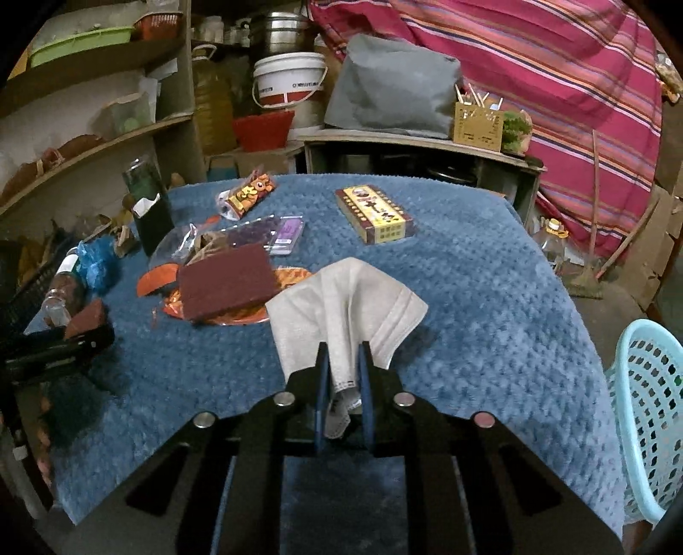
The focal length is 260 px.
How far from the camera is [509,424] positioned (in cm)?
11.5

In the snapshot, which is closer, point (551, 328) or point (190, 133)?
point (551, 328)

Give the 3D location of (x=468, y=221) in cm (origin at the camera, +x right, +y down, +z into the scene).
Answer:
(16.6, -7.8, 31.3)

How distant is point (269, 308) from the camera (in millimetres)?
153

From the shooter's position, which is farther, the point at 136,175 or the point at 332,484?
the point at 136,175

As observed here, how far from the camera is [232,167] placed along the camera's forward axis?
747 mm

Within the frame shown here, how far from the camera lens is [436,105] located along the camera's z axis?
627mm

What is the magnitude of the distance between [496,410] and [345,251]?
0.205m

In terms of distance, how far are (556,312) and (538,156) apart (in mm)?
1117

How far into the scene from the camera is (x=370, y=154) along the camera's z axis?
32.92 inches

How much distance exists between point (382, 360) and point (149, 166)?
16.67 inches

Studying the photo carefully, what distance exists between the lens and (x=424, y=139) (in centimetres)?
66.4

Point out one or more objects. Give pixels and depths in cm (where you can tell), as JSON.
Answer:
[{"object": "light blue basket", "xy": [649, 410]}, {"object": "pale cloth", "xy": [342, 308], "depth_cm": 13.5}, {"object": "white bucket", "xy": [290, 81], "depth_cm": 76.6}, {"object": "striped pink hanging", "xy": [534, 64]}]

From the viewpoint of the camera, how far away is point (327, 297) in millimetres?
140

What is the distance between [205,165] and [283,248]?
2.448 ft

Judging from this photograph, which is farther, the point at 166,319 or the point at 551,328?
the point at 166,319

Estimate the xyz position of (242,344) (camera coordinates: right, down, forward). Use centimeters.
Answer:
(-7.4, 4.8, 18.0)

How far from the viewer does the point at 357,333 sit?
0.428ft
